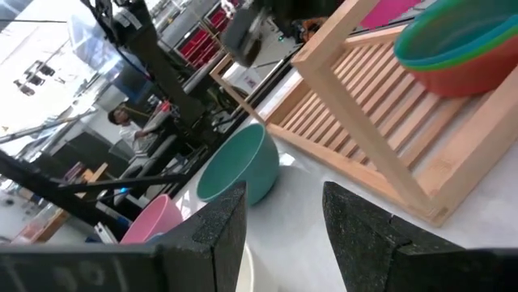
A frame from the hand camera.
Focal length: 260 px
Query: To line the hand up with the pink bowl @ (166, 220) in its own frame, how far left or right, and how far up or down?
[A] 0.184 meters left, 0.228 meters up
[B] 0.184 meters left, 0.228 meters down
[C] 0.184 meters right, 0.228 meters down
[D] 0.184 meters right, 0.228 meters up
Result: B
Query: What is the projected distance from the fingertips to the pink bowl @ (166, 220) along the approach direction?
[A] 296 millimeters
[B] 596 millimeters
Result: A
